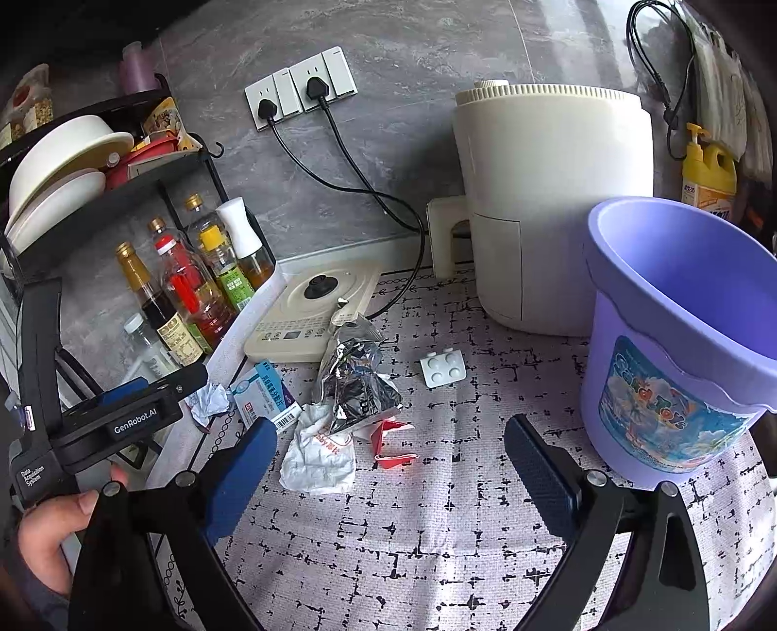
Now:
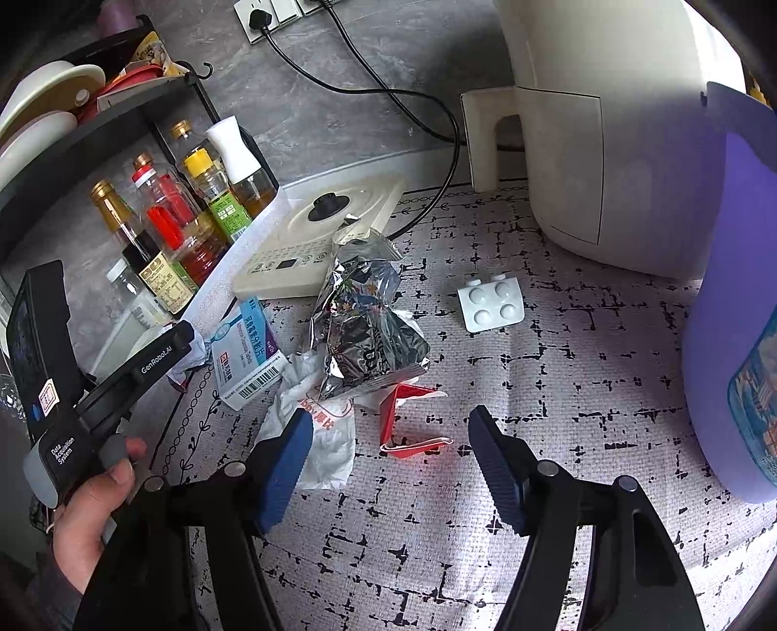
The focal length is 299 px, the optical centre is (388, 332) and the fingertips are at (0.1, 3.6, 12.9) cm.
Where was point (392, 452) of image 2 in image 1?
[380, 465]
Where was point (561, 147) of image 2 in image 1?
[493, 255]
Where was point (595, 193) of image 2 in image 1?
[516, 286]
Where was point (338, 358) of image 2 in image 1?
[343, 406]
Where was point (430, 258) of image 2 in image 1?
[401, 334]
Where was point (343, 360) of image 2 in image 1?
[346, 407]
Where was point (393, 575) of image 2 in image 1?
[387, 542]
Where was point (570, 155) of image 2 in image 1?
[499, 261]
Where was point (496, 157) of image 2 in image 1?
[451, 252]
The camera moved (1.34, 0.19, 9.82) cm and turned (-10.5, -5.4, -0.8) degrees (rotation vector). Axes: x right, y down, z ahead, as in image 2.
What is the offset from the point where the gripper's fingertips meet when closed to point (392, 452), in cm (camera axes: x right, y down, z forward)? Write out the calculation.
In image 1: (380, 465)
Lens distortion: too large to triangulate
Depth ~ 15.7 cm
Right of the camera ~ 0.3 cm
Down from the camera ~ 6.6 cm
From the fingertips = (right, down, depth) - fingertips = (0.3, 6.6, 15.7) - (0.1, 3.6, 12.9) = (0.2, 3.0, 2.8) cm
Between the fingers? no
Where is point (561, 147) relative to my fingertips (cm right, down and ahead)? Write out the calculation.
In image 1: (493, 255)
Lens distortion: too large to triangulate
Depth ~ 14.6 cm
Right of the camera ~ 11.6 cm
Down from the camera ~ -12.4 cm
From the fingertips = (right, down, depth) - fingertips = (11.6, -12.4, 14.6) - (0.1, 3.6, 12.9) = (11.5, -16.0, 1.7) cm
Between the fingers? no
